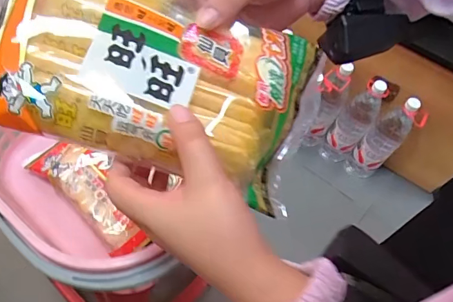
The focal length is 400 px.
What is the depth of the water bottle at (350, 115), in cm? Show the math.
Endpoints: (385, 80), (324, 158)
True size ≈ 28.8 cm
Size in the image = √((385 − 324)² + (158 − 80)²) = 99 px
Distance from the camera = focal length × true size ÷ size in the image = 400 × 28.8 ÷ 99 = 116.4 cm
